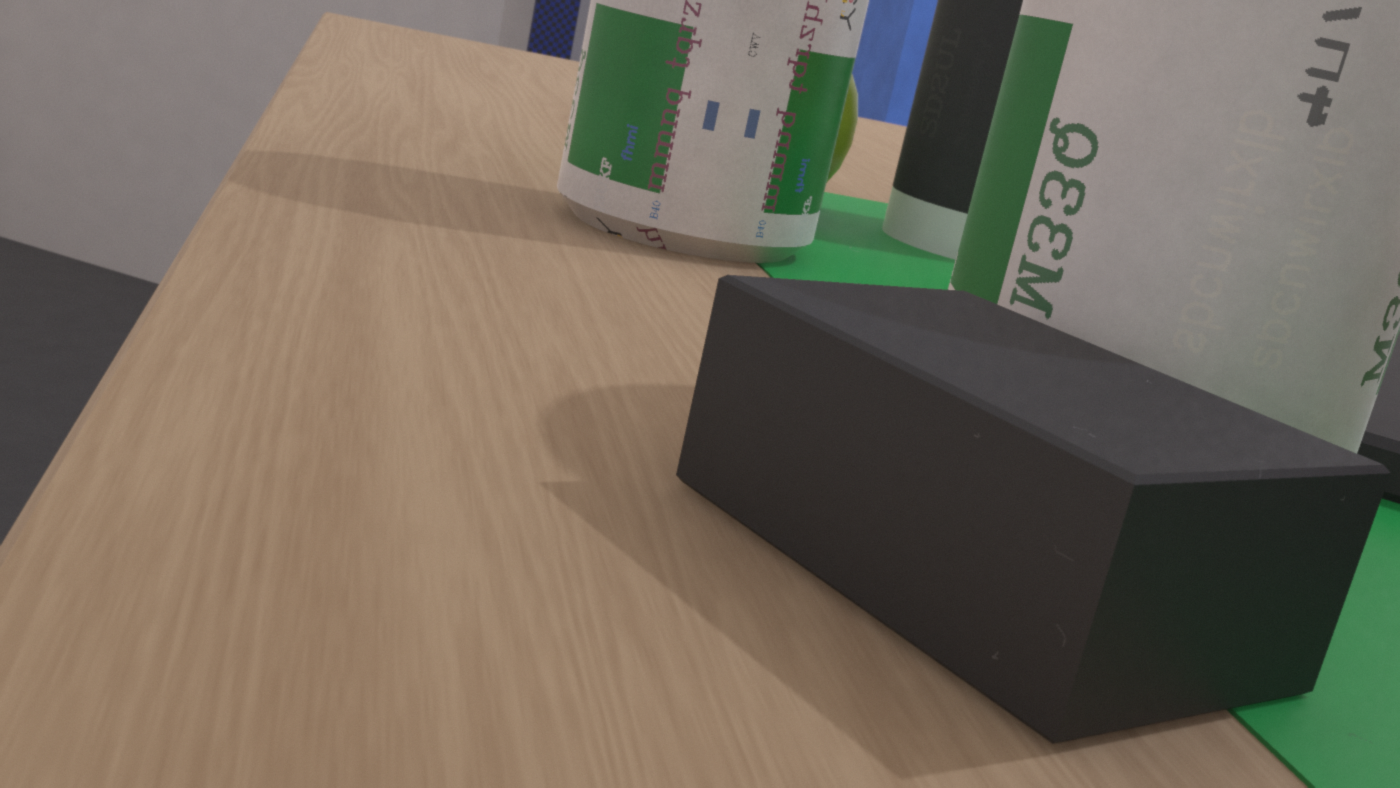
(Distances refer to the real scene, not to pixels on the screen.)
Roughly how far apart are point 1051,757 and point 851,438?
0.152ft

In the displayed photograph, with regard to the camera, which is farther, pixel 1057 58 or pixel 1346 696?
pixel 1057 58

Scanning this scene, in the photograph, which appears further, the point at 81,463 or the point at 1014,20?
the point at 1014,20

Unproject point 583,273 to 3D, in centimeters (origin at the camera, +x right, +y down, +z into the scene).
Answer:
(-2.7, -2.8, 34.1)

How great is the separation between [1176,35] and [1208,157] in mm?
18

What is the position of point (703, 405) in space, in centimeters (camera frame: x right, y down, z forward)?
(0.1, 0.2, 21.0)

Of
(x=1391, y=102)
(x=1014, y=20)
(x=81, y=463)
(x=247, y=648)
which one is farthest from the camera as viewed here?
(x=1014, y=20)

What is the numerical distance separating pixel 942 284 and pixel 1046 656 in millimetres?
273

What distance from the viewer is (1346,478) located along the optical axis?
173 millimetres

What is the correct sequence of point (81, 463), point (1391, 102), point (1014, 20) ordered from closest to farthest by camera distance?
point (81, 463) < point (1391, 102) < point (1014, 20)

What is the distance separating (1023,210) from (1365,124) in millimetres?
51

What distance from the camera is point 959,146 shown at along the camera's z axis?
46.8cm

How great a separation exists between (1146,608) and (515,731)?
0.225 feet

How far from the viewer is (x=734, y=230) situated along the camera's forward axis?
1.249 ft

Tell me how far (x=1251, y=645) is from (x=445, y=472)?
105mm

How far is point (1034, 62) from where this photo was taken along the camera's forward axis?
23.8cm

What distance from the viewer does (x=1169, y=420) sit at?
0.177 m

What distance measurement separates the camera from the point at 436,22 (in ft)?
10.307

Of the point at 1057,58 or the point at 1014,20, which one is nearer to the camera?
the point at 1057,58

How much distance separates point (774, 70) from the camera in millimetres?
370

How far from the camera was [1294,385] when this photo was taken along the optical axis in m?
0.226

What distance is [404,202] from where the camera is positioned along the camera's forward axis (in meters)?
0.377

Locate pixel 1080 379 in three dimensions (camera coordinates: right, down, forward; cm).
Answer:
(4.9, -0.2, 18.9)
